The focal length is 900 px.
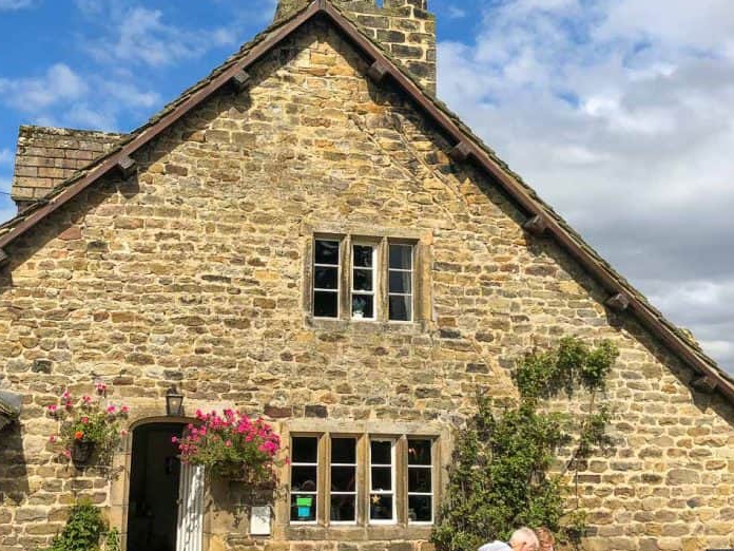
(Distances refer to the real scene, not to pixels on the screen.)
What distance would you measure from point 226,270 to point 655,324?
5963 millimetres

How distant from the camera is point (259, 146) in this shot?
39.4 ft

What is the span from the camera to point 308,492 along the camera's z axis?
37.4 ft

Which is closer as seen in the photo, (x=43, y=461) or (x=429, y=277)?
(x=43, y=461)

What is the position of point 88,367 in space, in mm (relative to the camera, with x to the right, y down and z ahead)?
(-3402, 1124, 10741)

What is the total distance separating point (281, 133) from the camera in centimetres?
1214

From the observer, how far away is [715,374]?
12.6 metres

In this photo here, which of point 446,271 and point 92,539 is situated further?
point 446,271

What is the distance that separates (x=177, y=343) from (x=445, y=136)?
476cm

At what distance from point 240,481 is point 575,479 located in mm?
4549

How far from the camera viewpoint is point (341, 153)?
40.5ft

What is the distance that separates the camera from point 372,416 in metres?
11.7

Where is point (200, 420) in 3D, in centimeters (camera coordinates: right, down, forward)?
(-205, 179, 1094)

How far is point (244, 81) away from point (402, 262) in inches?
128

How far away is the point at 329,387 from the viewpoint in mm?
11647

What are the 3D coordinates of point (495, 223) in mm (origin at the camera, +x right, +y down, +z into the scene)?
(1793, -733, 12756)

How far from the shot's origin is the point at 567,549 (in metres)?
12.0

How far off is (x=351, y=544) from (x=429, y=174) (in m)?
5.12

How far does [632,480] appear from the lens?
40.7 ft

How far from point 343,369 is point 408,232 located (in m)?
2.12

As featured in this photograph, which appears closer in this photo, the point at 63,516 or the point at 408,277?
the point at 63,516
